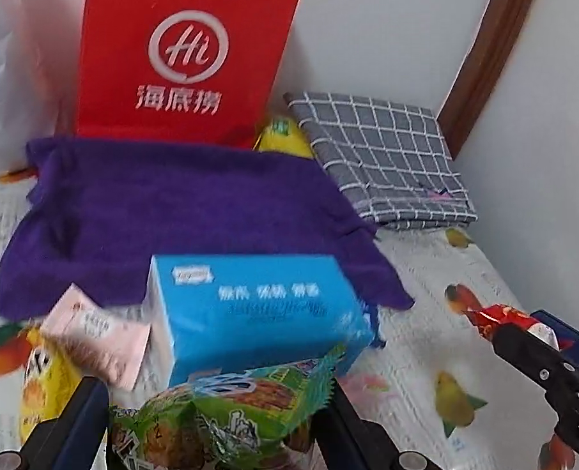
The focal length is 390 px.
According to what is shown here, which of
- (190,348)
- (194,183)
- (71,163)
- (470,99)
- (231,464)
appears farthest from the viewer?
(470,99)

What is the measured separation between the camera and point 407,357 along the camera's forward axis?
0.363m

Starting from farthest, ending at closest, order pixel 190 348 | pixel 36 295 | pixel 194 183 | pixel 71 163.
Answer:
1. pixel 194 183
2. pixel 71 163
3. pixel 36 295
4. pixel 190 348

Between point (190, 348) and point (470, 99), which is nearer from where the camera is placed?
point (190, 348)

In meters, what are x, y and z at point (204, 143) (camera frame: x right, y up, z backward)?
(-0.101, 0.114, -0.467)

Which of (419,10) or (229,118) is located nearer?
(229,118)

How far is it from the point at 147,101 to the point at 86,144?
0.085 meters

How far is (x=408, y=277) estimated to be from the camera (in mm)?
466

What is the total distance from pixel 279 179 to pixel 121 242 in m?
0.234

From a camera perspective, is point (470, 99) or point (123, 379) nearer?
point (123, 379)

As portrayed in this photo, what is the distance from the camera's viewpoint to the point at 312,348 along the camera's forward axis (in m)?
0.264

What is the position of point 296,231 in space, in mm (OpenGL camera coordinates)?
(8, 4, -448)

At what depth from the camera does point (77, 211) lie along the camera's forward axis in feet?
1.128

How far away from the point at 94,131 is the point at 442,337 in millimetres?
453

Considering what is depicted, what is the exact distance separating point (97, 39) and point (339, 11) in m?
0.370

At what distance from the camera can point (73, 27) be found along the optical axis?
1.270 feet

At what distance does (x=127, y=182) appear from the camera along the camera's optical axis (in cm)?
40.7

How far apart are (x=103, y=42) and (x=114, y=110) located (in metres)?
0.085

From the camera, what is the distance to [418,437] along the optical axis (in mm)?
293

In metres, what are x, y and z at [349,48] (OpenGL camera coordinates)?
(0.109, 0.303, -0.590)

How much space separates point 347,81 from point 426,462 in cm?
64.2

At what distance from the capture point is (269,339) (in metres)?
0.245

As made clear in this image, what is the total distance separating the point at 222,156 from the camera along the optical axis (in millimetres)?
473
